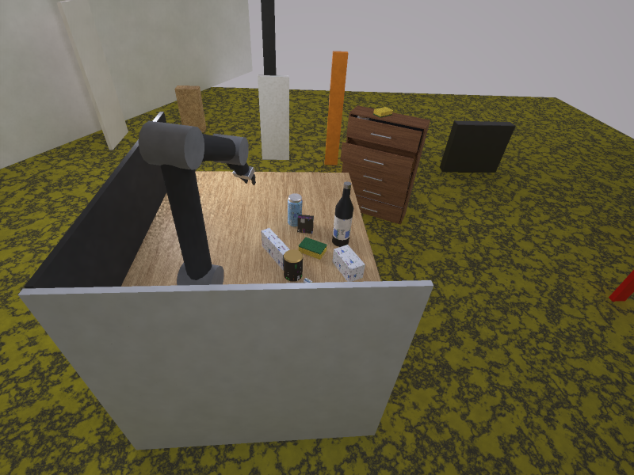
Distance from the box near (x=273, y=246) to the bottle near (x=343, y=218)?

0.31 metres.

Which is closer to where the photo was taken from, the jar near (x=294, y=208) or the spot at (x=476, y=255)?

The jar near (x=294, y=208).

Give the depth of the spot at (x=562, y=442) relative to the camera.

1.55 metres.

